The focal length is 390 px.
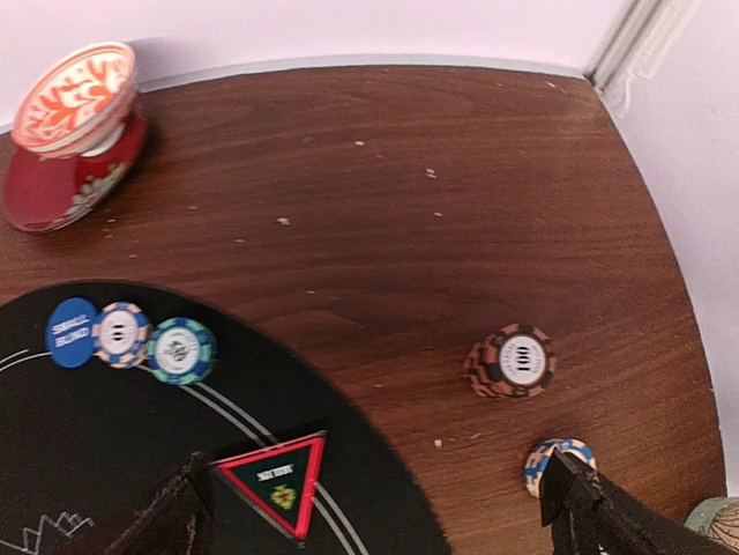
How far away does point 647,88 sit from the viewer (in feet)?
1.084

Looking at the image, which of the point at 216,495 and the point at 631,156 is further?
the point at 631,156

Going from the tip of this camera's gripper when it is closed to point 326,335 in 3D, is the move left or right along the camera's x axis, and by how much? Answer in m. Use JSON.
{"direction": "left", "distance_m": 0.031}

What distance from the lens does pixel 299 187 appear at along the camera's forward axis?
0.269m

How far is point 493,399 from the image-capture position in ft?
0.735

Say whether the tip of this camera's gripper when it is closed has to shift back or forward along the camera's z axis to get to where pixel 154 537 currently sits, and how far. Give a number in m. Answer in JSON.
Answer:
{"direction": "back", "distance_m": 0.032}

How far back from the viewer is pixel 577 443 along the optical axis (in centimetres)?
19.7

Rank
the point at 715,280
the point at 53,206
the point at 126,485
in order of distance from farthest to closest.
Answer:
the point at 715,280, the point at 53,206, the point at 126,485

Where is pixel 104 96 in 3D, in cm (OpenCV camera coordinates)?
(-23.1, -15.2, 25.5)

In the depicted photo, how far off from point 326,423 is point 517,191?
21.6cm

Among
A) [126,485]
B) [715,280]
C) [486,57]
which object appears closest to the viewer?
[126,485]

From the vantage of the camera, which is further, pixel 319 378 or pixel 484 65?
pixel 484 65

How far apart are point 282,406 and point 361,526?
8.3 cm

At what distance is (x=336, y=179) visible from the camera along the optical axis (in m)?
0.274

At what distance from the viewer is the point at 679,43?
0.878 ft

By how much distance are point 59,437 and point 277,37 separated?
1.198 ft

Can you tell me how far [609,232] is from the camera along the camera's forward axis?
0.279 metres

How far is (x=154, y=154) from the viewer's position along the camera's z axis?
0.892 feet

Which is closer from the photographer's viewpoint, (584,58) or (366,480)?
(366,480)

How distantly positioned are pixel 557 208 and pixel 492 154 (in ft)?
0.222

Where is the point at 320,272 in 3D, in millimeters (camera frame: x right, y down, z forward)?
(-35, -2, 246)

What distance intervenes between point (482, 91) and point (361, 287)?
8.71 inches

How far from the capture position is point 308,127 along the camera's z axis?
29.2cm

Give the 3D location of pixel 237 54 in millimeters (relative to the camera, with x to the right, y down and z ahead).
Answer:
(-129, -206, 312)

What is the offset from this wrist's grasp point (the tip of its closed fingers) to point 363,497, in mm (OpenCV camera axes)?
(-8, 70, 104)

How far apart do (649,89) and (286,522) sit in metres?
0.513

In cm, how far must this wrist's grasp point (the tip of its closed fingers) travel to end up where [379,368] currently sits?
13.5
